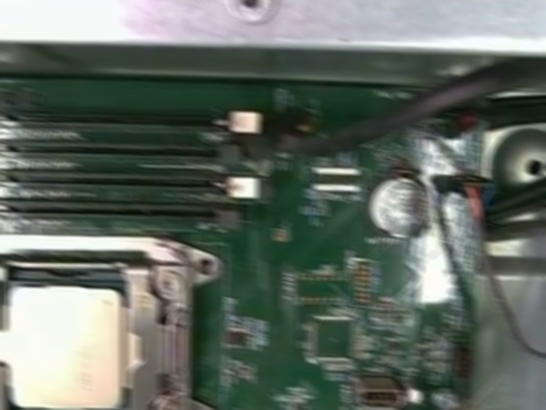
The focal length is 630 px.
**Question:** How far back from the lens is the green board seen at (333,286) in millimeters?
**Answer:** 223

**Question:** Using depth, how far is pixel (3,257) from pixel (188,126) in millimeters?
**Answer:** 79

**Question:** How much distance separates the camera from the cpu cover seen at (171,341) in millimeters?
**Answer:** 215

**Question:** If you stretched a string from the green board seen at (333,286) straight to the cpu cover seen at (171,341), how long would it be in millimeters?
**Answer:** 60

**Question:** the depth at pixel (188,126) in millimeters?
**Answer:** 212

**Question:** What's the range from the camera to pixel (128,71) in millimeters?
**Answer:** 203

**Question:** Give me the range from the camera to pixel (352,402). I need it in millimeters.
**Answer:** 228

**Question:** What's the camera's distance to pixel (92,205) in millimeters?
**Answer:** 214

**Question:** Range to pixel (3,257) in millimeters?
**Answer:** 213

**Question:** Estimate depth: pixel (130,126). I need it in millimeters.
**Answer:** 212

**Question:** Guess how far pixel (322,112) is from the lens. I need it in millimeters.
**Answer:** 216

